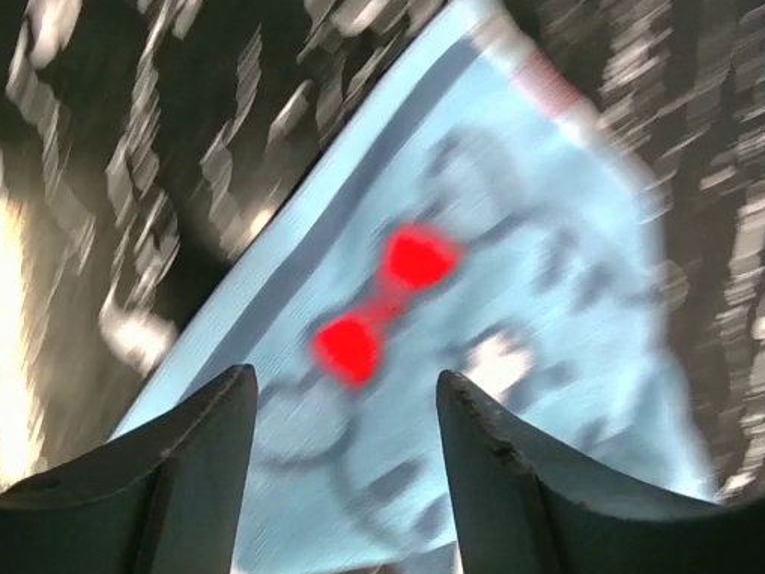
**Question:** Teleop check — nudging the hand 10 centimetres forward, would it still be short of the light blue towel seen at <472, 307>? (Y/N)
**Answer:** N

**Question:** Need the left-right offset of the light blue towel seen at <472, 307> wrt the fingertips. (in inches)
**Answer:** right by 1.9 inches

